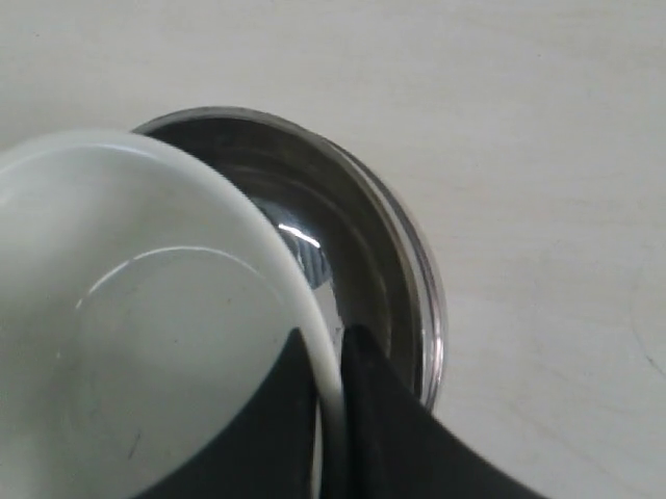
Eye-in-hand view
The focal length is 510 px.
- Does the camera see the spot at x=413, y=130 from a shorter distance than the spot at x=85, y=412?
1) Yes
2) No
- 2
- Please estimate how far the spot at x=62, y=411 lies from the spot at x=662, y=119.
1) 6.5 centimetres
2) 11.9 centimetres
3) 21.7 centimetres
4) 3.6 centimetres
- 3
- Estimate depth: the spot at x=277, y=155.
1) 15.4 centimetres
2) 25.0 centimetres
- 1
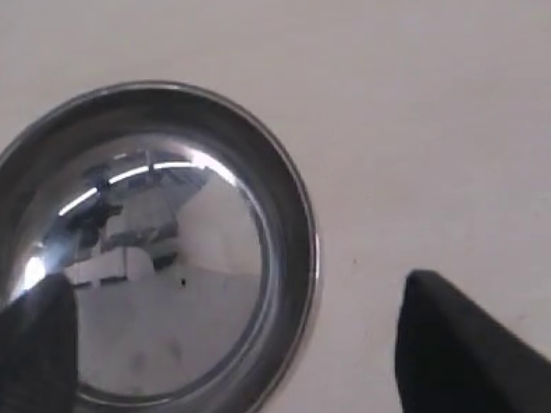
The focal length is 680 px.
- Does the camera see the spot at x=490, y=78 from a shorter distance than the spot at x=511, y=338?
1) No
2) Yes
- 1
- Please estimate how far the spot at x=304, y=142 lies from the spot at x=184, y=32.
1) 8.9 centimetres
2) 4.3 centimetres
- 1
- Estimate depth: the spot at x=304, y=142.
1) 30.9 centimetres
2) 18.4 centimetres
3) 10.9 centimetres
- 1
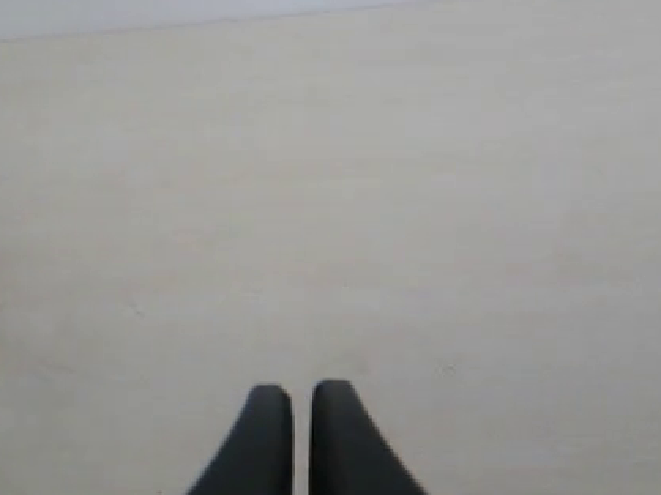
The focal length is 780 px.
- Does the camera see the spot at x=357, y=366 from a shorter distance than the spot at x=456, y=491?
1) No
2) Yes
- 1
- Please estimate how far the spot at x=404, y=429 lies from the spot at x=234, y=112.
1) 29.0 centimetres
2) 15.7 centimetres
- 1
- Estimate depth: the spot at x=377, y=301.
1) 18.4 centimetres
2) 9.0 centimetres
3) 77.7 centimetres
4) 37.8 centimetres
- 4
